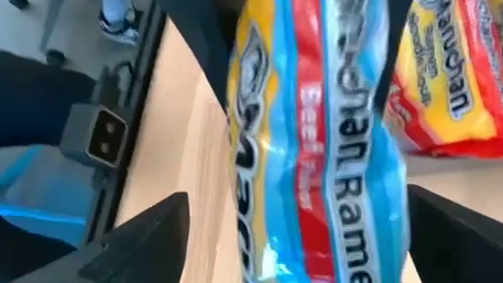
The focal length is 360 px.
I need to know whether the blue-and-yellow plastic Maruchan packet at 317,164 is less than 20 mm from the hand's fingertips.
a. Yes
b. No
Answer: b. No
